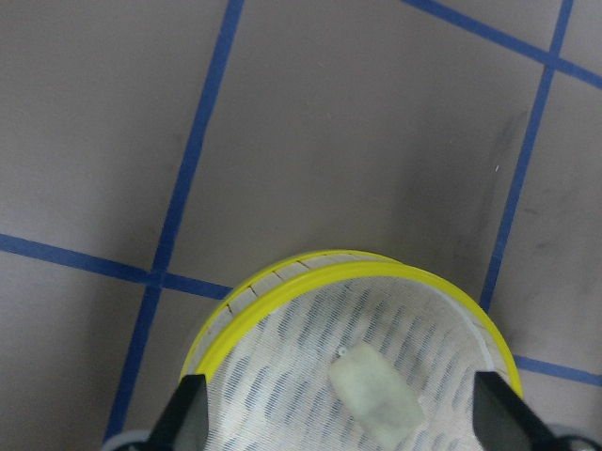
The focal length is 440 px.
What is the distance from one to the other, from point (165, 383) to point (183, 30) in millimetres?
233

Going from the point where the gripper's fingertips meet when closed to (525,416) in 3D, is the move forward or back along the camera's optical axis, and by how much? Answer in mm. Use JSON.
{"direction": "back", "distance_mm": 45}

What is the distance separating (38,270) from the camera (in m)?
0.27

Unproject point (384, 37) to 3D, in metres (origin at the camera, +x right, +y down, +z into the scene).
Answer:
(0.057, -0.135, 0.313)

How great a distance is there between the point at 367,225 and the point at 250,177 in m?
0.09

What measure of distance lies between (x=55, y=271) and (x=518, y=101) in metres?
0.35

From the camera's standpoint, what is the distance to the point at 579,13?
34.9 centimetres

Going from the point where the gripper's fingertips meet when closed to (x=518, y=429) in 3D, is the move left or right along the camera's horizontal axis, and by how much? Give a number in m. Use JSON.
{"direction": "right", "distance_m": 0.044}

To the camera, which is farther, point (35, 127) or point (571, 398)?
point (571, 398)

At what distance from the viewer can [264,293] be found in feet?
0.81

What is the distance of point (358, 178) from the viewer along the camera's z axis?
31.4cm

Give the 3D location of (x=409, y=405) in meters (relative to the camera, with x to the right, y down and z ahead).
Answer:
(0.070, 0.122, 0.293)

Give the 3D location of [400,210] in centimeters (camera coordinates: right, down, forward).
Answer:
(7.1, -1.0, 32.3)

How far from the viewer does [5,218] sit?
0.26 m

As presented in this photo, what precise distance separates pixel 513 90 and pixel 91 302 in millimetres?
342

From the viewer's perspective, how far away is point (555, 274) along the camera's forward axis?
0.36 metres

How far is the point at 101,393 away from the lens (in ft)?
0.93

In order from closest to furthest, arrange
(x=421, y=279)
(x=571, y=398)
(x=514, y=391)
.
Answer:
(x=514, y=391), (x=421, y=279), (x=571, y=398)

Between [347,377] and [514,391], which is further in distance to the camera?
[347,377]

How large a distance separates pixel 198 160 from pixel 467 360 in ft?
0.77

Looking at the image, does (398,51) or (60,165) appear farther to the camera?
(398,51)

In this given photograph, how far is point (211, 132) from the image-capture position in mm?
289

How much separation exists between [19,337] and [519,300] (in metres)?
0.36

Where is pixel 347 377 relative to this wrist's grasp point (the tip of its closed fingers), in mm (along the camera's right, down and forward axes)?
(16, 44, 130)

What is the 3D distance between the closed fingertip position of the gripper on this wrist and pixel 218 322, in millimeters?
126

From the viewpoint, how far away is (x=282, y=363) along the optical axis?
0.28 metres

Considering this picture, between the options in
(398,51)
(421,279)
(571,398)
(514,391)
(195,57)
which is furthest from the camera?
(571,398)
